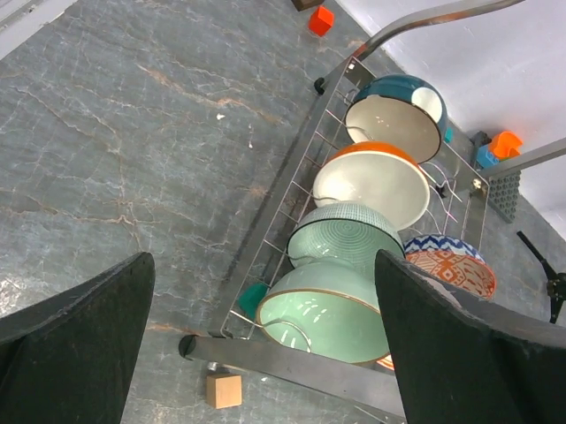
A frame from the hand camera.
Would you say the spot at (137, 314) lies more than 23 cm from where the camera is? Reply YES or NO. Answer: NO
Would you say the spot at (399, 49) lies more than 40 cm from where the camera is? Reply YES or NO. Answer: YES
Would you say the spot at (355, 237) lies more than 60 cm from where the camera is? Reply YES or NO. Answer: NO
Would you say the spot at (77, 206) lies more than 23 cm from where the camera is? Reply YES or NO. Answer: YES
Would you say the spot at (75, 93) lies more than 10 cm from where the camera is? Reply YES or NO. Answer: YES
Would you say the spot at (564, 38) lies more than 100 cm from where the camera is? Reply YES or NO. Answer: NO
